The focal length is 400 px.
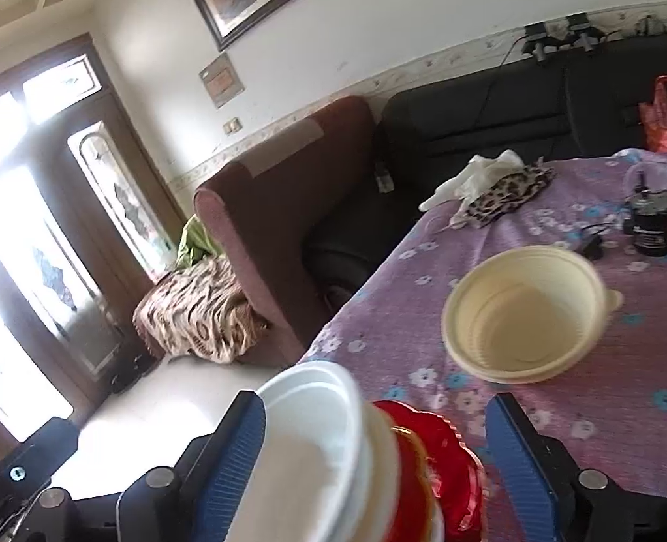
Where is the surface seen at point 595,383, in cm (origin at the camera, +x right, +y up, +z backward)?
(20.5, -8.8, -25.8)

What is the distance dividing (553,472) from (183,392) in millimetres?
2283

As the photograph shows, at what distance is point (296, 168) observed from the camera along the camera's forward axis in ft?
4.93

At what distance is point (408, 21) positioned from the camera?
4.984 feet

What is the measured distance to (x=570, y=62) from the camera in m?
1.11

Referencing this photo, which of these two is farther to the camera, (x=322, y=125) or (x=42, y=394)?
(x=42, y=394)

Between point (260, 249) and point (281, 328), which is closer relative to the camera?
point (260, 249)

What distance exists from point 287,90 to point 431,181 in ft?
3.51

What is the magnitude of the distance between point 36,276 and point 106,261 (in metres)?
0.60

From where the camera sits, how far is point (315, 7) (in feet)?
5.55

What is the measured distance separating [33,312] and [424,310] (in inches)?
113.94

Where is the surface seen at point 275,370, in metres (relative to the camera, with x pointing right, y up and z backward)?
(-0.283, -0.469, -1.858)

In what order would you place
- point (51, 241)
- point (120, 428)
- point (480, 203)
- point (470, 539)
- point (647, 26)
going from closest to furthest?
point (470, 539) < point (480, 203) < point (647, 26) < point (120, 428) < point (51, 241)

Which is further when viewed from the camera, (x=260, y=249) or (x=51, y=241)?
(x=51, y=241)

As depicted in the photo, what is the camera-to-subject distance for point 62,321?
2432 mm

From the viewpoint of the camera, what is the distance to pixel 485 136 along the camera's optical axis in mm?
1393

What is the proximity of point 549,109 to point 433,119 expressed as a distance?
0.49 m

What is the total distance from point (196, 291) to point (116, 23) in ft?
7.80

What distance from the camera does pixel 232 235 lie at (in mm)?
1350

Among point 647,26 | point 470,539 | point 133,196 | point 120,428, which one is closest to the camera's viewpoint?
point 470,539

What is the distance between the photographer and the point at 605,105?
3.399ft

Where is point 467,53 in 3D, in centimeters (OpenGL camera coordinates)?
(55.2, 95.2, -147.6)

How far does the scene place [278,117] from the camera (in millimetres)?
2263
